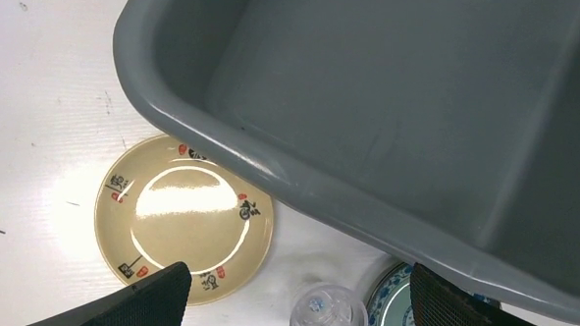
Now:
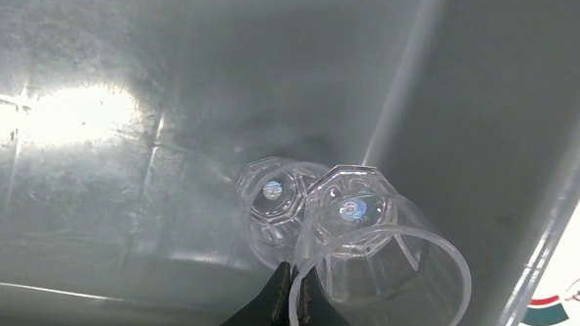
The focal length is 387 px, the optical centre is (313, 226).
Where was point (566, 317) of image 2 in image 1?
out of view
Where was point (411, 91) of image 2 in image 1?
[572, 69]
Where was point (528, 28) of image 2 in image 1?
out of view
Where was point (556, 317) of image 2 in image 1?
out of view
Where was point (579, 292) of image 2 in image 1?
out of view
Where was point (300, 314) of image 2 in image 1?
on the gripper
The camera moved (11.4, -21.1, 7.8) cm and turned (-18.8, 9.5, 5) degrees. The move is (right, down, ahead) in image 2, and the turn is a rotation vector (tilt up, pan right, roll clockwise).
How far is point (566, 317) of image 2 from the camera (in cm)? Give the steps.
Match in image 1: out of view, so can't triangulate
Depth by eye: about 44.7 cm
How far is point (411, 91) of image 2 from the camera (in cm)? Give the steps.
Match in image 1: (572, 69)
Lens distortion: small
Corrected for the turn = (572, 69) rotated by (18.8, -9.5, -5) degrees = (510, -106)
Disparity in y = -106 - 91 = -197 px
Pixels from centre = -106 - 226 = -332 px
Depth = (focal length * move down - pixels from centre * move ahead) / disparity = (387 * (-21.1) - (-332) * 7.8) / (-197) = (-8165.7 - (-2589.6)) / (-197) = -5576.1 / (-197) = 28.3 cm
